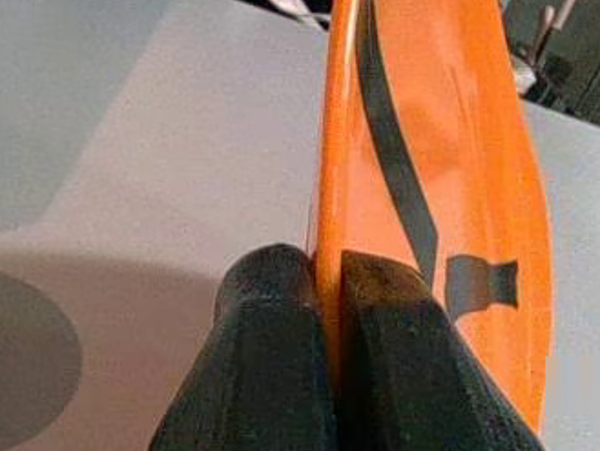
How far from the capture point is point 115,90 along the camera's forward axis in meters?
0.437

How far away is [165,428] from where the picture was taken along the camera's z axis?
69 millimetres

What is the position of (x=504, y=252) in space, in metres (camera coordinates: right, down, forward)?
(0.069, 0.009, 0.256)

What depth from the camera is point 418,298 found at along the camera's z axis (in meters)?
0.080

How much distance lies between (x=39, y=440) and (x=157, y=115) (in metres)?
0.246

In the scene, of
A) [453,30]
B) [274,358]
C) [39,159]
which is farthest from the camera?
[39,159]

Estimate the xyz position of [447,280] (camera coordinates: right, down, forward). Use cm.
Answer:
(3.9, 1.4, 19.8)

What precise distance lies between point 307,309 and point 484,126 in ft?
0.534

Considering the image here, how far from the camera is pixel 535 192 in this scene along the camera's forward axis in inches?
10.27

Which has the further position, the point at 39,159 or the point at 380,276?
the point at 39,159

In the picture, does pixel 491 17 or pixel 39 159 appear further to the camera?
pixel 39 159

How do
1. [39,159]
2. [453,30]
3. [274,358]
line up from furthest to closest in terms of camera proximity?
[39,159] > [453,30] > [274,358]

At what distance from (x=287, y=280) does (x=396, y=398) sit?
0.021 meters

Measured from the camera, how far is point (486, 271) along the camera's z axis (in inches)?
9.57

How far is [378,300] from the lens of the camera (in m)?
0.079

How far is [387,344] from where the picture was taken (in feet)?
0.237

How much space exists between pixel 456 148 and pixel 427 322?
0.137 m

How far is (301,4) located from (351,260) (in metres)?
0.703

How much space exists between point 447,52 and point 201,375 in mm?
139

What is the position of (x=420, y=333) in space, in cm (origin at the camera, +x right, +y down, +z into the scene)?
(1.2, 1.1, 7.4)

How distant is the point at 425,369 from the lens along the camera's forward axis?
2.75 inches

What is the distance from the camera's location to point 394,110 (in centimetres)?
15.3
